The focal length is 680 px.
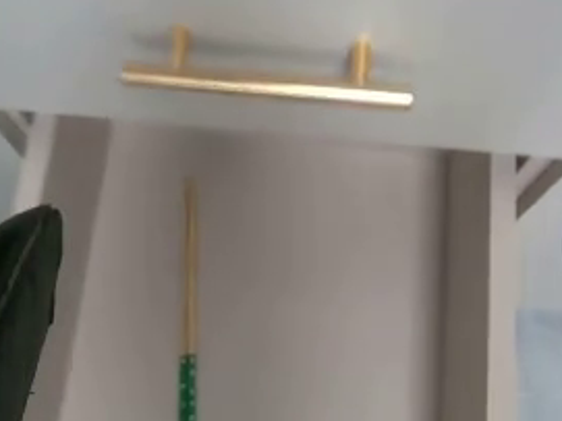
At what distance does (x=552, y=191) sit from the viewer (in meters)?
0.472

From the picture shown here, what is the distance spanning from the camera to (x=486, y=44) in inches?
12.62

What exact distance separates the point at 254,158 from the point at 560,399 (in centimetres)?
55.6

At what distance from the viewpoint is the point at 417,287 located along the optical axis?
1.843 feet

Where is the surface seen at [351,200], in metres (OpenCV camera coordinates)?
(0.060, -0.008, 0.582)

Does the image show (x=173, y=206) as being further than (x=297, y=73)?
Yes

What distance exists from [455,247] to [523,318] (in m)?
0.439

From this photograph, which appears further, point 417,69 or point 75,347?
point 75,347

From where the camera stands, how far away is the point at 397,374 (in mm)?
546

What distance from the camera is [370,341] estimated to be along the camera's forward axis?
55.4 cm

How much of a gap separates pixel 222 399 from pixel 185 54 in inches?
12.27

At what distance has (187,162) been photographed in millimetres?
597

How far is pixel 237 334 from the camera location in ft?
1.848

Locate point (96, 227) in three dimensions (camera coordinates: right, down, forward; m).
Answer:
(-0.158, 0.015, 0.582)

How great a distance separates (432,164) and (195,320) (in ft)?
0.783

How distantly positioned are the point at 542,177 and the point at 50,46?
32.7 cm

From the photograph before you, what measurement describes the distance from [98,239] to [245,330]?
14.9cm

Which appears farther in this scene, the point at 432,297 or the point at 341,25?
the point at 432,297

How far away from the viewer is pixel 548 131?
396 mm

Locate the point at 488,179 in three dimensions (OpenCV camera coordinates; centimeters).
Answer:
(14.0, -2.1, 46.5)

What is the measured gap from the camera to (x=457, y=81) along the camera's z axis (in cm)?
35.3
